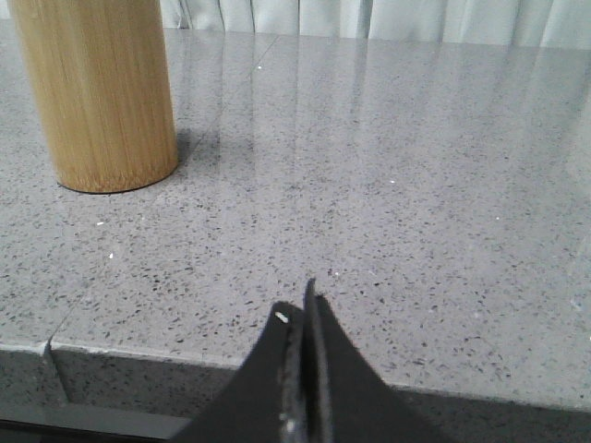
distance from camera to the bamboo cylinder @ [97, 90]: 10.0 inches
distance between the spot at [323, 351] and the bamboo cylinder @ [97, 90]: 8.8 inches
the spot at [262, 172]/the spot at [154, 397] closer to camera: The spot at [154, 397]
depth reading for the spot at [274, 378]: 3.1 inches
